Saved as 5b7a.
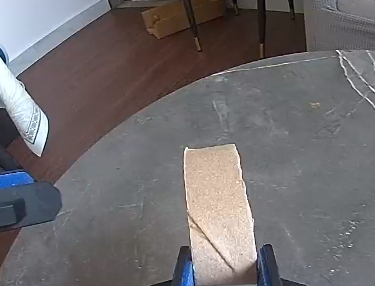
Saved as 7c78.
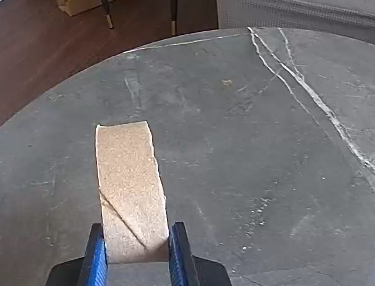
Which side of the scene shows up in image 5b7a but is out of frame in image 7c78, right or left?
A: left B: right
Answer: A
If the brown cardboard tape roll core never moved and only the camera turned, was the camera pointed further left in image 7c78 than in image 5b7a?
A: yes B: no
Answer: B
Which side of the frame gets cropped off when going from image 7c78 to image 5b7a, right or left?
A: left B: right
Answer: B
